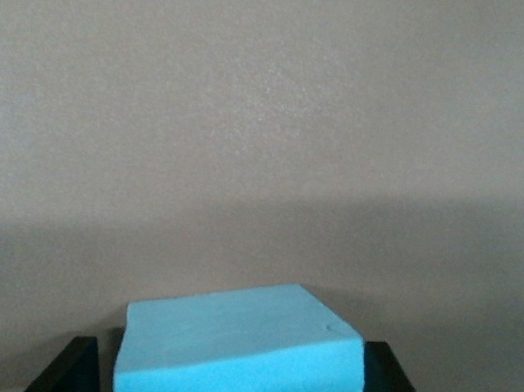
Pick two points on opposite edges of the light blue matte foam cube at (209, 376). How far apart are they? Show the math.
True size ≈ 6.3 cm
Edges: (114, 376), (362, 376)
Size in pixels = 362 - 114 = 248 px
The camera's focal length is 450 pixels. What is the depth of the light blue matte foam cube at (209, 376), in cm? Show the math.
Distance = focal length · true size / size in pixels = 450 · 6.3 / 248 = 11.4 cm
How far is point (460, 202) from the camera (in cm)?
18.2
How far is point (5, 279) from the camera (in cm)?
14.7
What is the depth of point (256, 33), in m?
0.16
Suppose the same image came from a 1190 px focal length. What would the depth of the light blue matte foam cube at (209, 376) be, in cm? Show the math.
Distance = focal length · true size / size in pixels = 1190 · 6.3 / 248 = 30.2 cm
